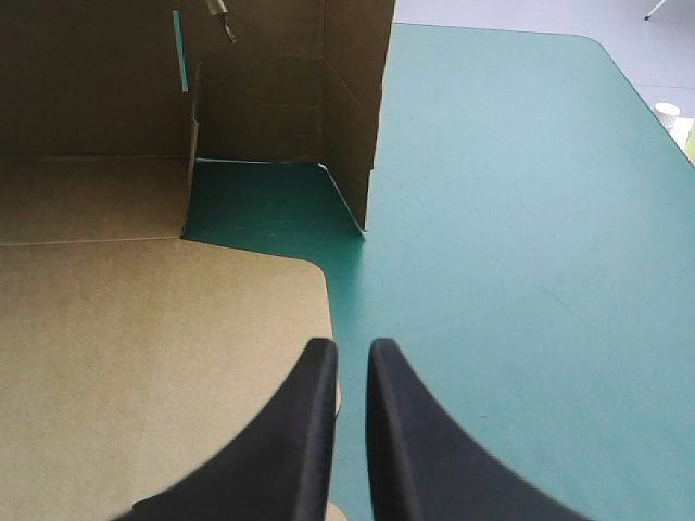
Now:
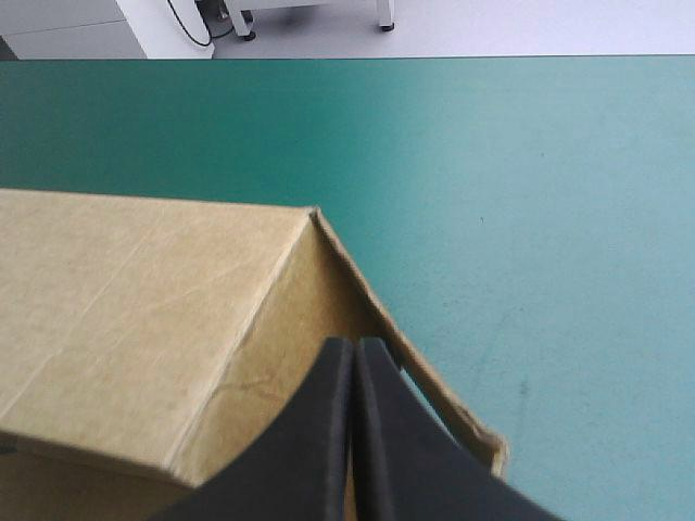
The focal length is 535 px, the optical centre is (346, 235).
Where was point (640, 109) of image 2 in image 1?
[426, 49]
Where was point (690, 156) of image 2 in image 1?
[458, 71]
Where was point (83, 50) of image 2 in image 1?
out of view
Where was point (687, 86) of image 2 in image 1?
[457, 41]
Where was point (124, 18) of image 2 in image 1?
out of view
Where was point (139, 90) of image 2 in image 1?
out of view
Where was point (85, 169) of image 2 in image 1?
out of view
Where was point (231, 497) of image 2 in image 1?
on the gripper
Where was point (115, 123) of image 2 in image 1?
out of view
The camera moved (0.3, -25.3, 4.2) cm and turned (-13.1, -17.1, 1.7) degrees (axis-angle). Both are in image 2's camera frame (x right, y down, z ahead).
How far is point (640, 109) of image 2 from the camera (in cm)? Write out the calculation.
Match in image 1: (426, 49)
Lens distortion: small
Without the rotation = (426, 49) rotated by (13.1, 17.1, -1.7) degrees = (616, -138)
Disparity in y = -138 − 109 = -247 px
Pixels from centre = -138 − 235 = -373 px
Depth = (focal length × move down − pixels from centre × move ahead) ÷ disparity = (535 × (-25.3) − (-373) × 4.2) ÷ (-247) = (-13535.5 − (-1566.6)) ÷ (-247) = -11968.9 ÷ (-247) = 48.5 cm
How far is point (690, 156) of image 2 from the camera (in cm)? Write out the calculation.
Match in image 1: (458, 71)
Lens distortion: small
Without the rotation = (458, 71) rotated by (13.1, 17.1, -1.7) degrees = (659, -116)
Disparity in y = -116 − 156 = -272 px
Pixels from centre = -116 − 235 = -351 px
Depth = (focal length × move down − pixels from centre × move ahead) ÷ disparity = (535 × (-25.3) − (-351) × 4.2) ÷ (-272) = (-13535.5 − (-1474.2)) ÷ (-272) = -12061.3 ÷ (-272) = 44.3 cm
